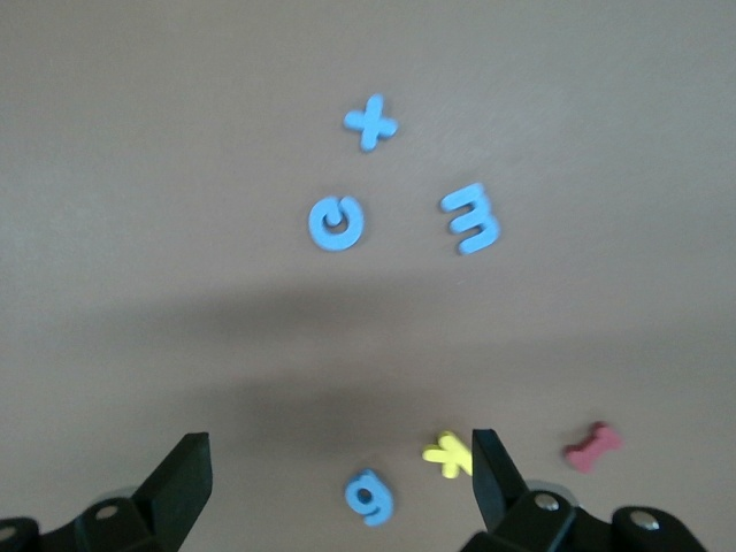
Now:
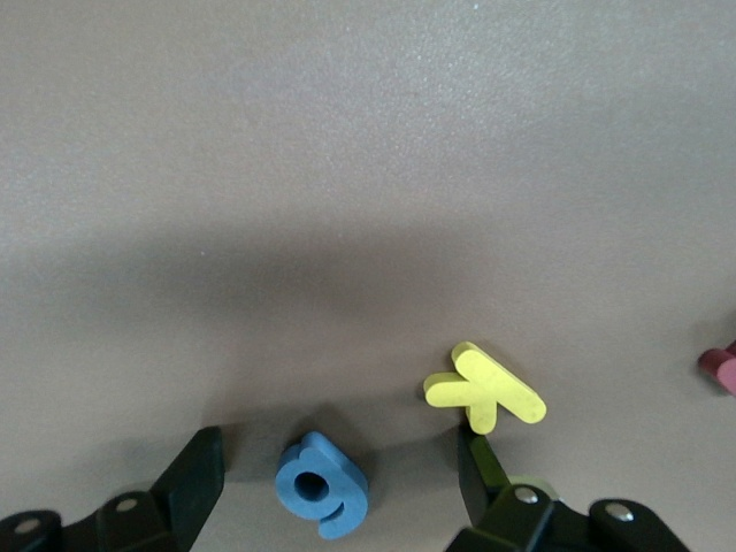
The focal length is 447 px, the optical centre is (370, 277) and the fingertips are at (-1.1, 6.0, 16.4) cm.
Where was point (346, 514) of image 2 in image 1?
[380, 513]
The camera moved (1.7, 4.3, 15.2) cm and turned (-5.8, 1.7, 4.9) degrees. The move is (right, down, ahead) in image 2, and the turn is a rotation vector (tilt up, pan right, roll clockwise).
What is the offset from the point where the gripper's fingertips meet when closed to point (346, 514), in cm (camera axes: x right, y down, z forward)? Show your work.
Match in image 1: (380, 513)
Lens distortion: small
Corrected for the turn = (380, 513) rotated by (5.8, -1.7, -4.9) degrees = (384, 457)
Parallax in y = 457 - 514 = -57 px
Pixels from centre = 457 - 277 = 180 px
Depth = (focal length * move down - pixels from centre * move ahead) / parallax = (447 * 4.3 - 180 * 15.2) / (-57) = (1922.1 - 2736) / (-57) = -813.9 / (-57) = 14.3 cm
Right of the camera = (x - centre x) * depth / focal length = (346 - 370) * 14.3 / 447 = -0.8 cm
Down from the camera = (y - centre y) * depth / focal length = (514 - 277) * 14.3 / 447 = 7.6 cm
Offset = (right, down, depth) - fingertips = (-0.8, 7.6, 14.3) - (-1.1, 6.0, 16.4) = (0.3, 1.6, -2.1) cm
Between the fingers? maybe
